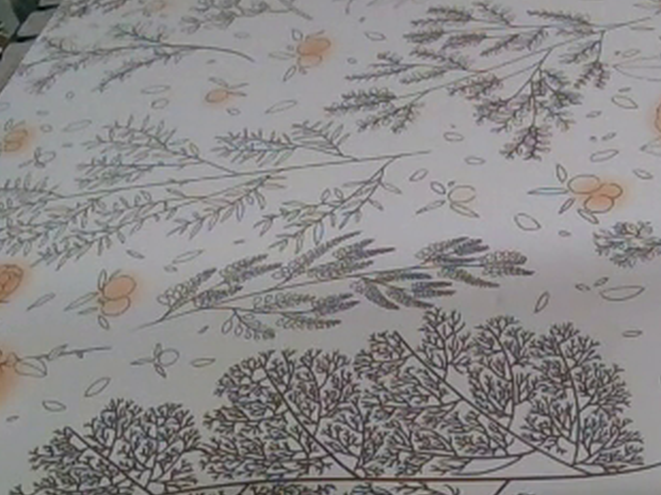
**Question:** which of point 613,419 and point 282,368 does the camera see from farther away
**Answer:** point 282,368

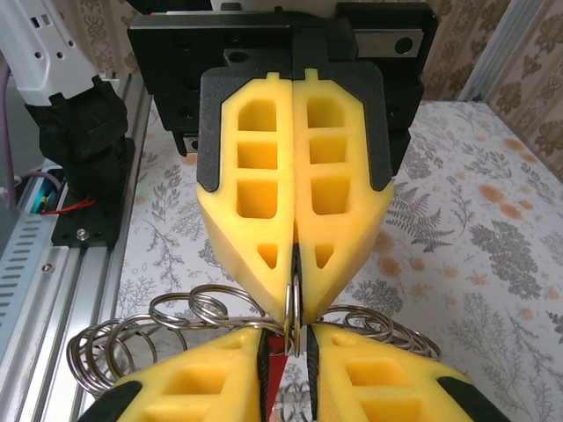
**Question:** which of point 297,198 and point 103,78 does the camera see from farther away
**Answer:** point 103,78

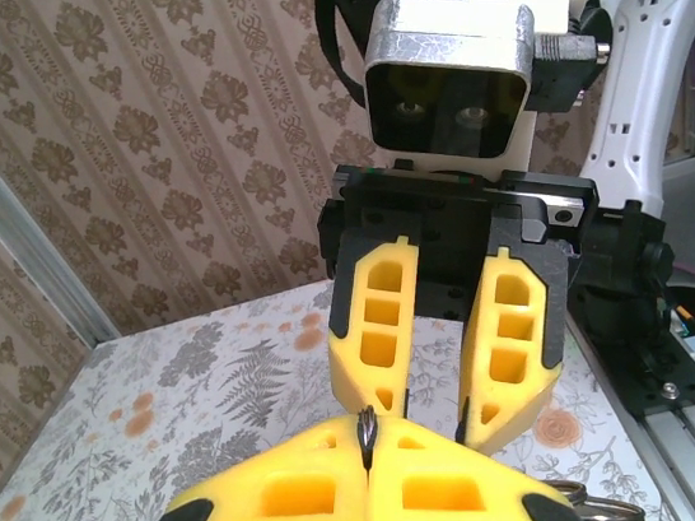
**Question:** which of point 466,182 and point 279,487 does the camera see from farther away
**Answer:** point 466,182

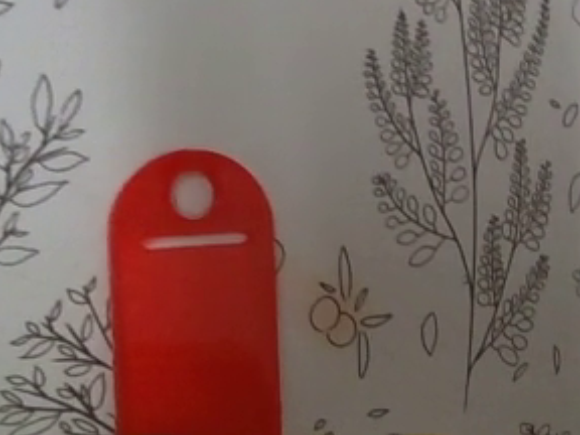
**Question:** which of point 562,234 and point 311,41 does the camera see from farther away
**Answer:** point 562,234

